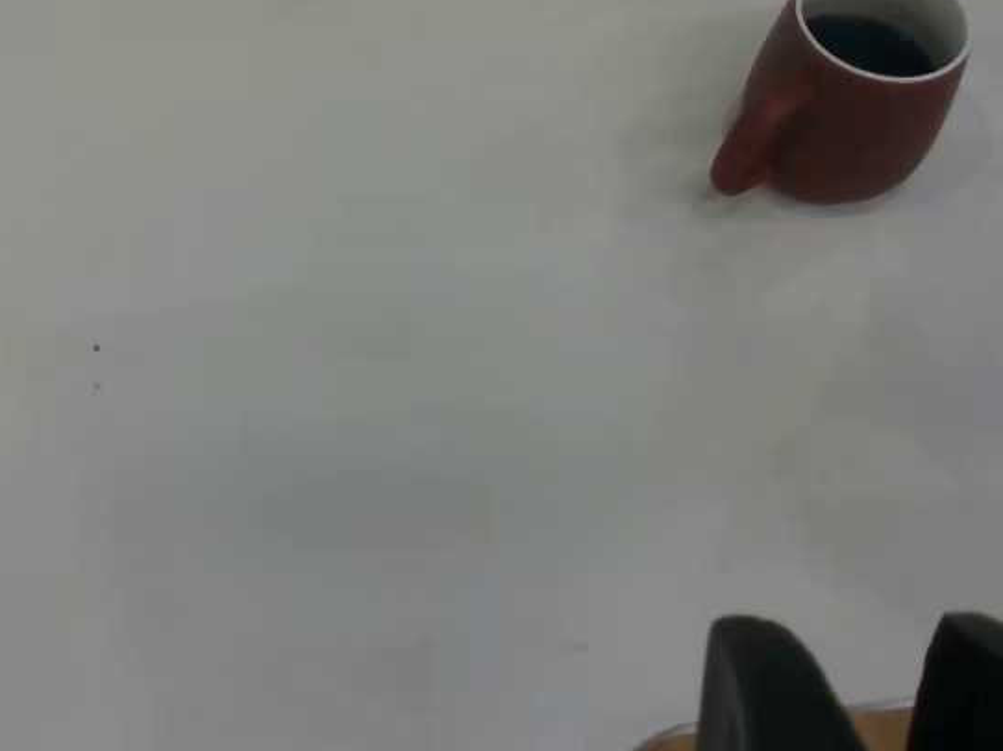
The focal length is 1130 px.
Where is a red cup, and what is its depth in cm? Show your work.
Pixel: (828, 130)
Endpoints: (757, 56), (938, 131)
Apparent span = √((938 - 757)² + (131 - 56)²) = 196 px
Physical span ≈ 8.9 cm
Depth = focal length · physical span / apparent span = 1130 · 8.9 / 196 = 51.3 cm
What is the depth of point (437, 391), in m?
0.521
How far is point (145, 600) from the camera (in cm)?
47.8
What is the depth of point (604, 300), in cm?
54.1
